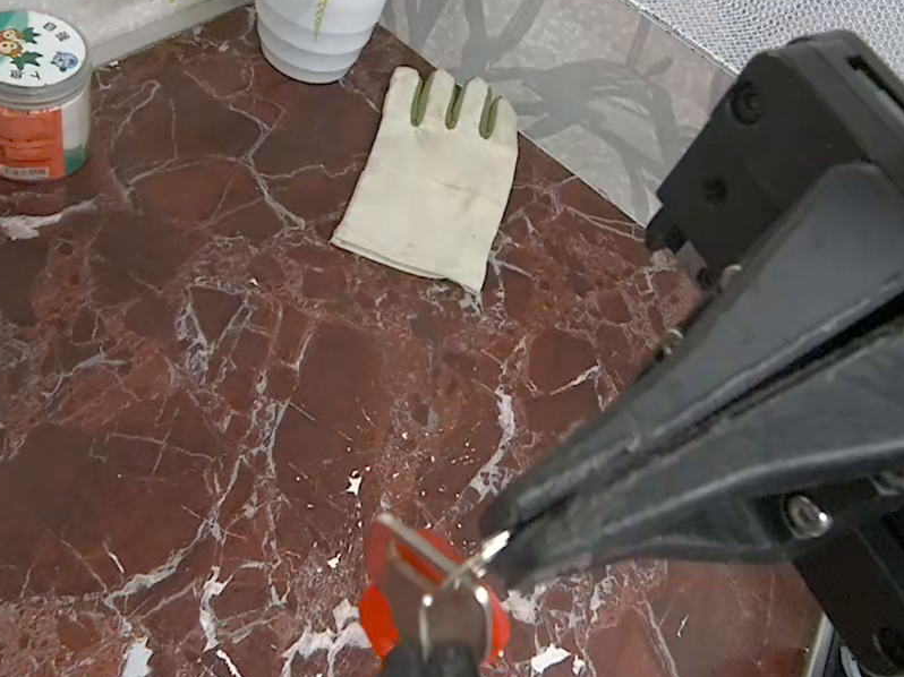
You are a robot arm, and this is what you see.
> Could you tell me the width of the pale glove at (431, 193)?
13.0 cm
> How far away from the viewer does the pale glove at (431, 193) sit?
68.4 cm
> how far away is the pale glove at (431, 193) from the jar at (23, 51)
33.3 cm
